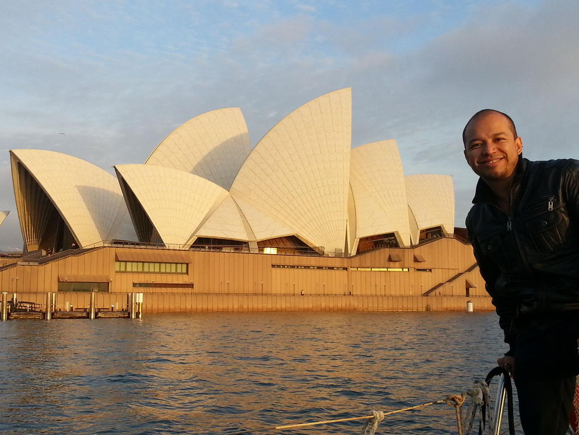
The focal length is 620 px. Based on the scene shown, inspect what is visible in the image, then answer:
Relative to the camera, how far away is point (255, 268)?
1516 inches

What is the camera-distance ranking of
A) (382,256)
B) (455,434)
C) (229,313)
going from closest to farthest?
(455,434) < (229,313) < (382,256)

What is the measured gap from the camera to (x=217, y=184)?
44613 millimetres

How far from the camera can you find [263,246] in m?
42.8

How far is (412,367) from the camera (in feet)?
46.3

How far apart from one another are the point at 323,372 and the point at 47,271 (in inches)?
950

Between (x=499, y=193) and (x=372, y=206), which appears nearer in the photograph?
(x=499, y=193)

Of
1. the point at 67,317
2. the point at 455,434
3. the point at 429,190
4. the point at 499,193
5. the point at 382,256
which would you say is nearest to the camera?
the point at 499,193

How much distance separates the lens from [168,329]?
2397 cm

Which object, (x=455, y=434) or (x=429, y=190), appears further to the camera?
(x=429, y=190)

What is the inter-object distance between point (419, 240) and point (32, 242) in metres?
31.1

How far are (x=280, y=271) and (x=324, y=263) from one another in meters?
3.45

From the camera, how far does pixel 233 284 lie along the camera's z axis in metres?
37.7

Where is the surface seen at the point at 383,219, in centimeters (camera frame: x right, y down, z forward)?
(697, 20, 4634)

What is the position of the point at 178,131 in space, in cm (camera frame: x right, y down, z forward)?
(-823, -638, 4578)

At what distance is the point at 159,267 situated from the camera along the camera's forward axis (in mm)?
35845

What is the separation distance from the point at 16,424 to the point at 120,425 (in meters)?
1.41

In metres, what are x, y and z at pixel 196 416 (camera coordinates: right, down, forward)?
(-1.30, 2.79, 8.51)

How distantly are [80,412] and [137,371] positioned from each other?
4.09m

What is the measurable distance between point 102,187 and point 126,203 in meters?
3.58

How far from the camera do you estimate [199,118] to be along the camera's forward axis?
46.1 meters

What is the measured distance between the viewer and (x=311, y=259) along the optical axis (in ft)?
134

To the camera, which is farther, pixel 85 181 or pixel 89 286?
pixel 85 181
